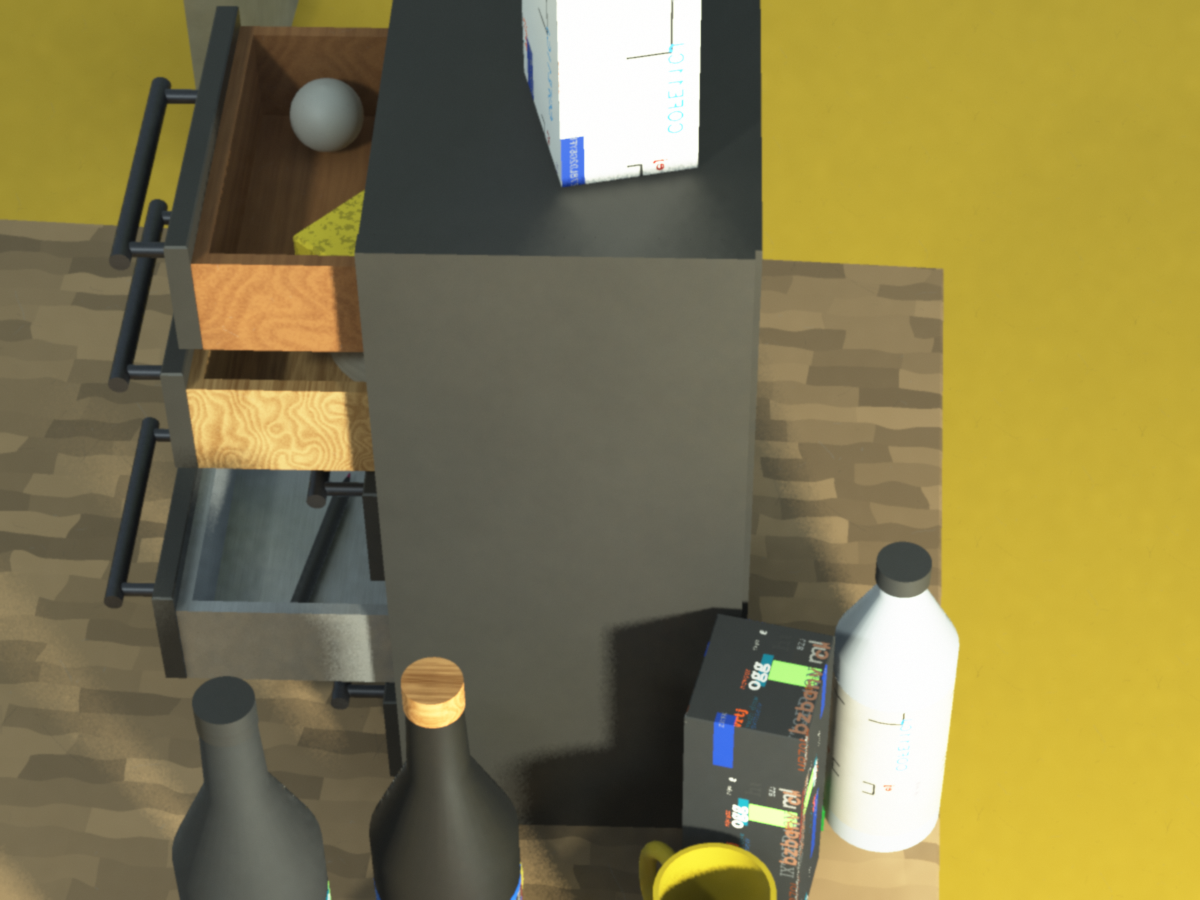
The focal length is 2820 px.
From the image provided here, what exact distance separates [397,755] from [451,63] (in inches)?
16.93

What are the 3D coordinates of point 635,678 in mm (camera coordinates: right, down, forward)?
(20, 127, 1568)

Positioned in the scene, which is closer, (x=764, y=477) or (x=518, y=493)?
(x=518, y=493)

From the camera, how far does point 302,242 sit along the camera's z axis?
4.742 feet

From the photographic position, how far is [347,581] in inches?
65.55

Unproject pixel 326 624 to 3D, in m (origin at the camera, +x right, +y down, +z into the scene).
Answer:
(-0.153, 0.098, 1.580)

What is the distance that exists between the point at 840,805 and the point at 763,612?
7.13 inches

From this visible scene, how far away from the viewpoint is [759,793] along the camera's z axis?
1.496m

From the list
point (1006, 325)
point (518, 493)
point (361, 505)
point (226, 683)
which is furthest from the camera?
point (1006, 325)

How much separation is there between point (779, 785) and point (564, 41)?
0.418 meters

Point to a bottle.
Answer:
[890,707]

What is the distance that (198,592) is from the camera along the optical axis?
1.602 metres

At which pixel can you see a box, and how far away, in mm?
[760,747], 1469 mm

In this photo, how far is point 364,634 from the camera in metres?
1.585

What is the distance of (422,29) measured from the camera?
147.9cm

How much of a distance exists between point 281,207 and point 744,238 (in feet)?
0.928

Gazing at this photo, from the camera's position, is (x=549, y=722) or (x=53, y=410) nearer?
(x=549, y=722)

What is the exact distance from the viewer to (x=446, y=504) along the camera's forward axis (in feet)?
4.838

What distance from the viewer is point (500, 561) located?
1504 mm
